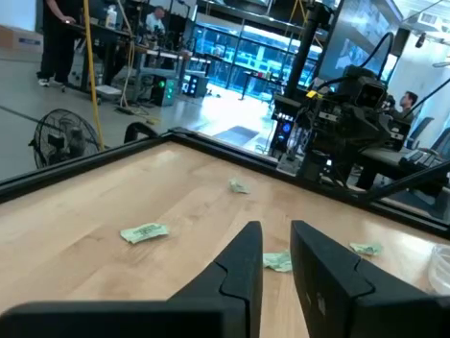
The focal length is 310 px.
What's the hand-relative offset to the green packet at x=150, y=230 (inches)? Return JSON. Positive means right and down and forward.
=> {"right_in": -5.4, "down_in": 5.9, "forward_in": 10.3}
